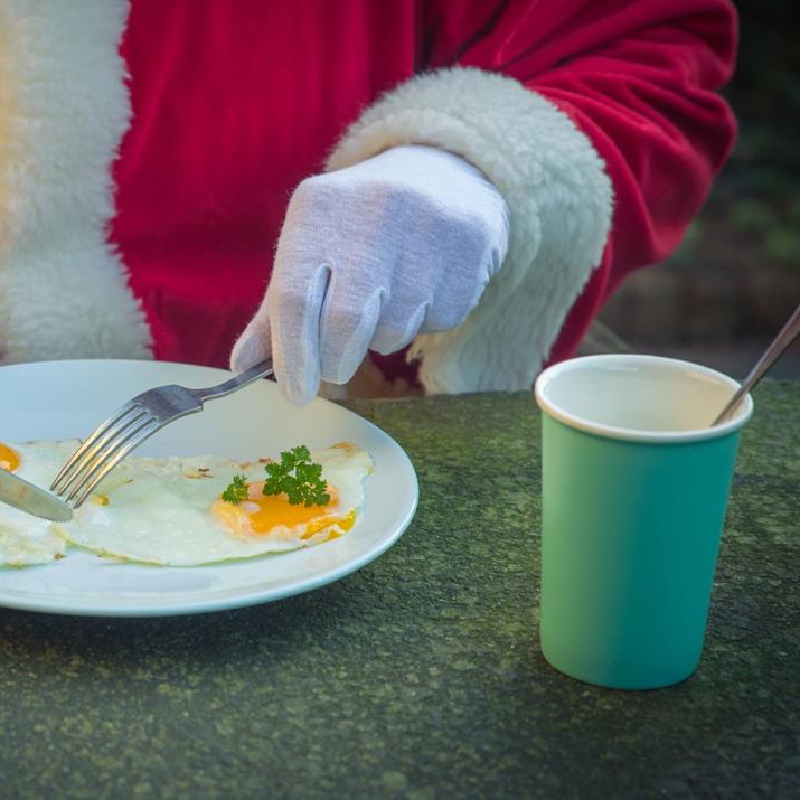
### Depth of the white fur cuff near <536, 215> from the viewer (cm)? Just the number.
86.4

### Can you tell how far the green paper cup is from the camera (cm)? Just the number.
62.5

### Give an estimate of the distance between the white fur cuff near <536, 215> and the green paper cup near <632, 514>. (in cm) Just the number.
27.2

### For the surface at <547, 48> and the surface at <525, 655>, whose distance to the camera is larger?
surface at <547, 48>

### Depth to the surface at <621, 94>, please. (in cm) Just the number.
93.3

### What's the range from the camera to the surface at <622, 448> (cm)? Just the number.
61.7

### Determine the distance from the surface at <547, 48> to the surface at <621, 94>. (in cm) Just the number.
5.3

